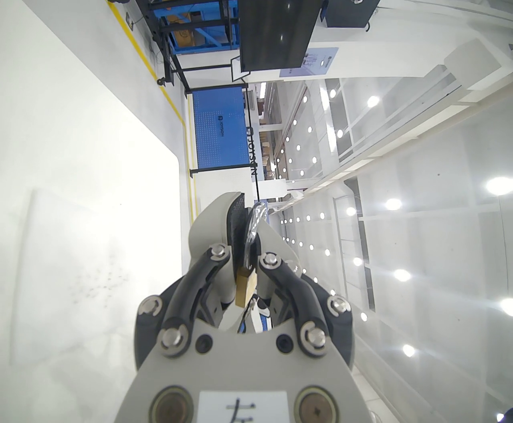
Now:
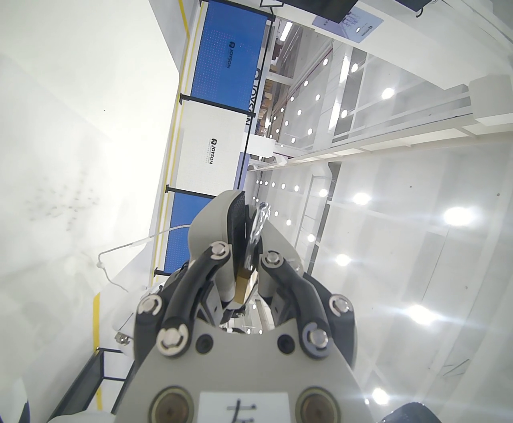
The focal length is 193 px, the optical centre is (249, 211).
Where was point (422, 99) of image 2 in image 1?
[407, 93]
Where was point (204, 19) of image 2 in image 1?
[193, 107]
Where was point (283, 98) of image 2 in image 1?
[279, 141]
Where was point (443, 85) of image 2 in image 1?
[420, 73]
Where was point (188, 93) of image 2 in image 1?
[196, 166]
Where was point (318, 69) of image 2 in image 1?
[301, 107]
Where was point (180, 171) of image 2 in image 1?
hidden
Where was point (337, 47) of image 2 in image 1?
[310, 84]
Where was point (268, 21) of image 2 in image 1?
[243, 89]
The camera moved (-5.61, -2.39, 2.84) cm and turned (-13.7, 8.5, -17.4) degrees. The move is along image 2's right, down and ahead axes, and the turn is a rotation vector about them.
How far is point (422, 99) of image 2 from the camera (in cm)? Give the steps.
In image 1: (407, 93)
Lens distortion: too large to triangulate
Depth by eye: about 326.1 cm
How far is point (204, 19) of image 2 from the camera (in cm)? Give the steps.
In image 1: (193, 107)
Lens distortion: too large to triangulate
Depth by eye: about 254.5 cm
